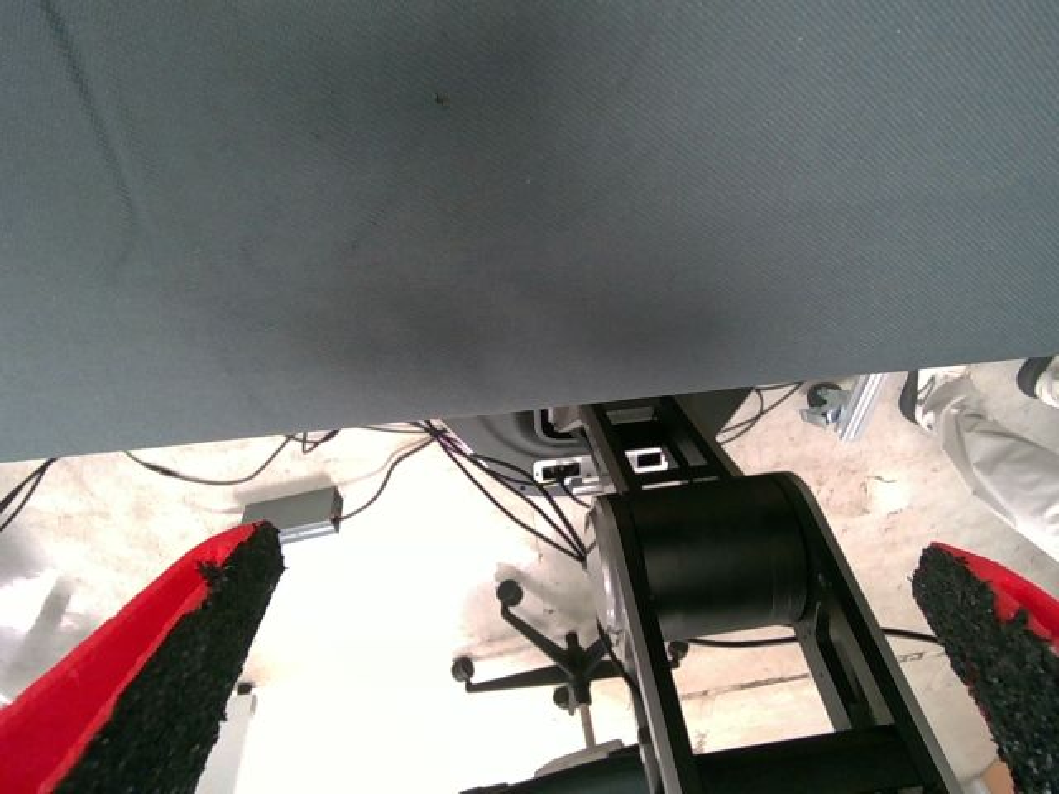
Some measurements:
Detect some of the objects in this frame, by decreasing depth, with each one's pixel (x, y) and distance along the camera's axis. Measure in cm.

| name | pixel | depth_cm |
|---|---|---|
| black office chair base | [573, 670] | 166.8 |
| gray metal box | [311, 513] | 135.2 |

